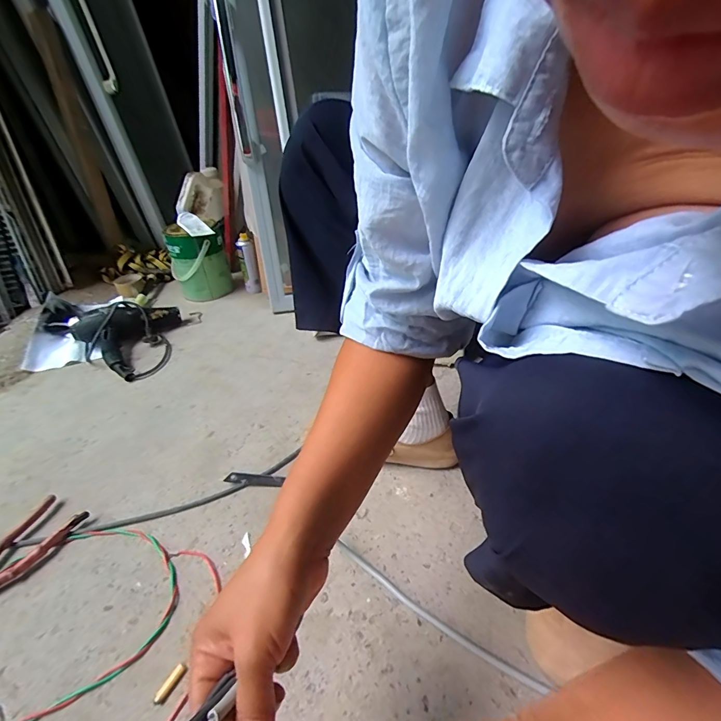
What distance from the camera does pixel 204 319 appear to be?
100.2 cm

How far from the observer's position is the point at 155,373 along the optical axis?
0.81 meters

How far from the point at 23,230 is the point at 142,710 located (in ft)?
3.85

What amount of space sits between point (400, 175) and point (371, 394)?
0.535 ft

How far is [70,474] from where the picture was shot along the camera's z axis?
599mm

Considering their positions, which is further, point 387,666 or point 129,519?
point 129,519

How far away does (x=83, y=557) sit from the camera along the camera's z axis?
1.598 feet

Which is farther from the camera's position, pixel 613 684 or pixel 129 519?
pixel 129 519

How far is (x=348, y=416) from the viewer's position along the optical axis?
0.30 meters

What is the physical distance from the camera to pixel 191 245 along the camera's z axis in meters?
0.99

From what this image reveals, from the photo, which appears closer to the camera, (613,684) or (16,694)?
(613,684)

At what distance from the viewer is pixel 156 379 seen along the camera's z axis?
2.625 feet

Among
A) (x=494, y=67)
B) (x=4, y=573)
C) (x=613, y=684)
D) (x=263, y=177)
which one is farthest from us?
(x=263, y=177)

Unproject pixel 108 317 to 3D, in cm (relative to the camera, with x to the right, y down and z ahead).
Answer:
(-58.5, -10.1, 87.8)

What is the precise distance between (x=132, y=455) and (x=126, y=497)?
0.09 meters

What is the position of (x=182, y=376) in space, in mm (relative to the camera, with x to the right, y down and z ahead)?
(-377, 33, 800)

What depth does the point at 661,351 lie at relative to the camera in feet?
0.43

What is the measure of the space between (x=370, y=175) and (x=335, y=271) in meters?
0.20

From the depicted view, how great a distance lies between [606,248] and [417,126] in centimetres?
9.6

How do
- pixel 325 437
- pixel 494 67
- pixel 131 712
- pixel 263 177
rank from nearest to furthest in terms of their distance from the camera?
pixel 494 67 → pixel 325 437 → pixel 131 712 → pixel 263 177

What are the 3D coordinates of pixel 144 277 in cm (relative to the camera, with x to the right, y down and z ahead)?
(-65.4, -25.3, 114.8)

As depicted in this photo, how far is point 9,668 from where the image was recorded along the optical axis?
394 millimetres

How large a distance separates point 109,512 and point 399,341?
1.654ft
